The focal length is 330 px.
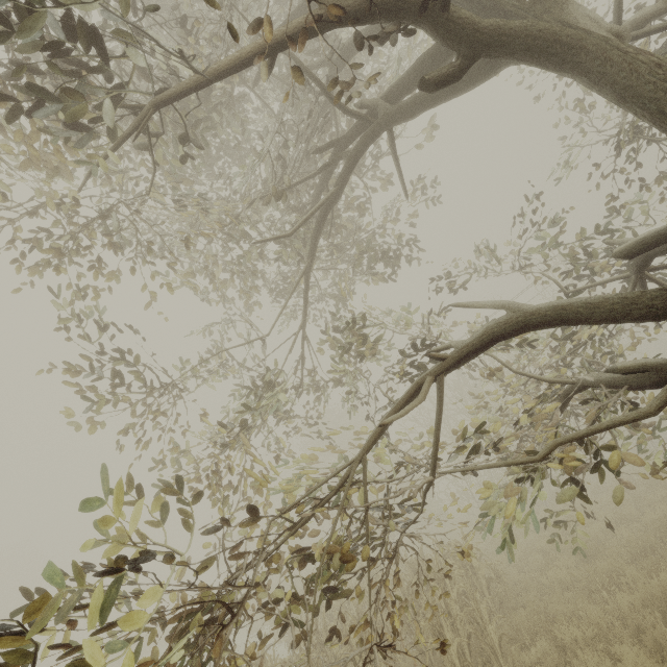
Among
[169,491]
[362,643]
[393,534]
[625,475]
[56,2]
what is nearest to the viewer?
[56,2]

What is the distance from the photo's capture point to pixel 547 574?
26.9 ft

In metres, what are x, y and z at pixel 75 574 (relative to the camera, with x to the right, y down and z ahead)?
(-1.14, 1.06, 1.47)

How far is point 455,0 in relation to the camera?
345 centimetres

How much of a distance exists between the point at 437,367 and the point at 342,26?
2.79 metres

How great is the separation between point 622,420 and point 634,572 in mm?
6845

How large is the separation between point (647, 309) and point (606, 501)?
50.3ft

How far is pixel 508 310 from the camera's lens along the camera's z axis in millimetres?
2830

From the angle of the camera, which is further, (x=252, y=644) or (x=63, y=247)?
(x=63, y=247)

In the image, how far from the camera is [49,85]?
5.53m

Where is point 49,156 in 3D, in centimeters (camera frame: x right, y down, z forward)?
(-291, -181, 342)

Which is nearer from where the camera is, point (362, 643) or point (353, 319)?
point (362, 643)

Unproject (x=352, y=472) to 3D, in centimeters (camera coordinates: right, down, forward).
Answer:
(17, 125, 300)

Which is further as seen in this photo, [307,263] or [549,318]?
[307,263]

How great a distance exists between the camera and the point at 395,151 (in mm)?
4438

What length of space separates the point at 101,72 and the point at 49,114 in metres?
0.47

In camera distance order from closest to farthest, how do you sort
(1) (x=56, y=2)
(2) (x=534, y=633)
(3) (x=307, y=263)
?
(1) (x=56, y=2)
(3) (x=307, y=263)
(2) (x=534, y=633)

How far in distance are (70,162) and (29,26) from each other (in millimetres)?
2167

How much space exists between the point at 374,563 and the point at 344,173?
4.75 meters

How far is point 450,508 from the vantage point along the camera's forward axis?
112 ft

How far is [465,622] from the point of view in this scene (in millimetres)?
6898

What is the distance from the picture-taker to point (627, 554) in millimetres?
7684

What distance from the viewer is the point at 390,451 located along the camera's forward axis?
4.57 meters
